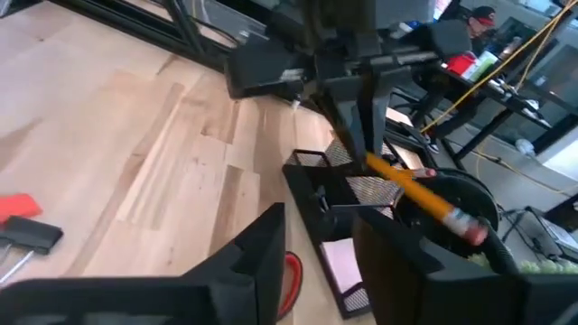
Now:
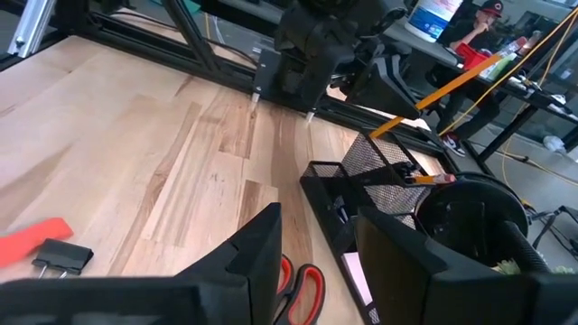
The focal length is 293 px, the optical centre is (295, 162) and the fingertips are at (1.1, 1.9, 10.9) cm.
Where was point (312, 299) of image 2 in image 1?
[289, 287]
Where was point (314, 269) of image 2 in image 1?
[293, 257]
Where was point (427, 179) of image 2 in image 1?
[408, 172]
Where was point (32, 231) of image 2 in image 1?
out of view
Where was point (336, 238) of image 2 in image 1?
[316, 227]
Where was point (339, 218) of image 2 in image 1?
[319, 207]
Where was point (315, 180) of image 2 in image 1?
[298, 168]
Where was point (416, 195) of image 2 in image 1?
[396, 188]
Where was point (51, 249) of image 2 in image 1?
[17, 227]
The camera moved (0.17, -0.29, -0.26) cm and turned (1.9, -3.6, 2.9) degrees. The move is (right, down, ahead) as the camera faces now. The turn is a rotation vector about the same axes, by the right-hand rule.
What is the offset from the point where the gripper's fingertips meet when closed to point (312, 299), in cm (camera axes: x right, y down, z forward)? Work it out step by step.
In image 1: (289, 287)
Lens distortion: small
Without the rotation = (289, 287) rotated by (-1.9, 3.6, -2.9) degrees = (314, 299)
Parallax in x = 314 − 312 = 2 px, too small to triangulate
Depth ≈ 28.0 cm
Right of the camera = (x − centre x) × depth / focal length = (312 − 295) × 28.0 / 293 = 1.6 cm
Down from the camera = (y − centre y) × depth / focal length = (299 − 162) × 28.0 / 293 = 13.1 cm
From the fingertips = (right, down, depth) − fingertips = (1.6, 13.1, 28.0) − (1.1, 1.9, 10.9) = (0.5, 11.2, 17.1) cm
Between the fingers? no
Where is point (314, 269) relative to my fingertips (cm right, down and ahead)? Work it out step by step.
In image 1: (293, 257)
Lens distortion: small
Without the rotation = (293, 257) rotated by (-1.9, 3.6, -2.9) degrees = (317, 268)
Parallax in x = 317 − 314 = 3 px, too small to triangulate
Depth ≈ 29.5 cm
Right of the camera = (x − centre x) × depth / focal length = (314 − 295) × 29.5 / 293 = 1.9 cm
Down from the camera = (y − centre y) × depth / focal length = (269 − 162) × 29.5 / 293 = 10.8 cm
From the fingertips = (right, down, depth) − fingertips = (1.9, 10.8, 29.5) − (1.1, 1.9, 10.9) = (0.8, 8.9, 18.6) cm
Between the fingers? no
